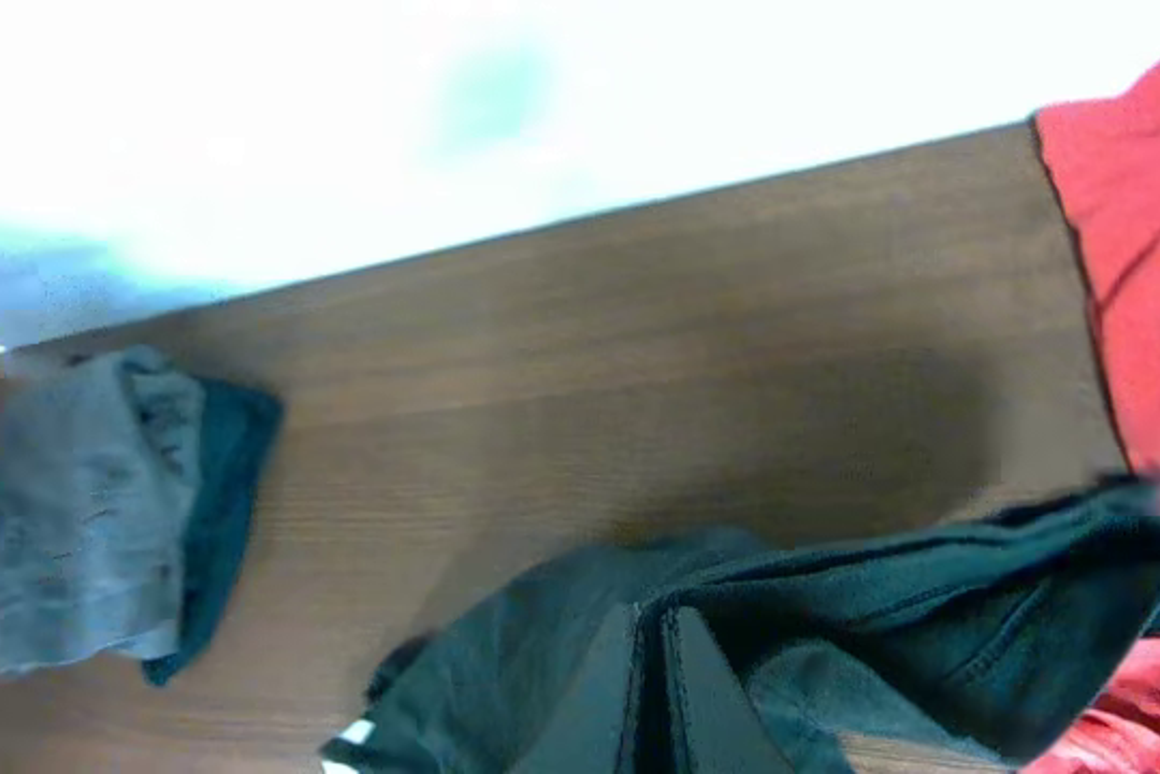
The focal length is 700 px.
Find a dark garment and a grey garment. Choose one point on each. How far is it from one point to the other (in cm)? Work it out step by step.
Dark garment: at (239, 426), depth ≈ 61.6 cm
Grey garment: at (91, 450), depth ≈ 57.5 cm
Difference across the image ≈ 10.2 cm
Depth difference = 61.6 − 57.5 = 4.1 cm
Total distance = √(difference across the image² + depth difference²) = √(10.2² + 4.1²) = 11.0 cm
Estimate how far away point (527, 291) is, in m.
0.578
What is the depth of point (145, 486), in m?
0.569
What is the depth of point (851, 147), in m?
0.490
